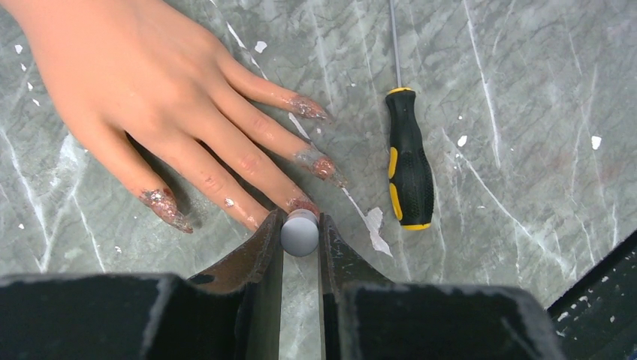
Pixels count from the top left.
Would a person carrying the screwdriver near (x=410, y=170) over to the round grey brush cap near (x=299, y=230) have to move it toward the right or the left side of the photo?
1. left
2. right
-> 1. left
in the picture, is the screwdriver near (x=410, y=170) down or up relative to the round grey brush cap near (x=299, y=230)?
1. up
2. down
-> 1. up
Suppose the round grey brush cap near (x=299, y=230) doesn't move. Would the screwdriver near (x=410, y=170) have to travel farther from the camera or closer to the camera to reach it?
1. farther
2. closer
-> 2. closer
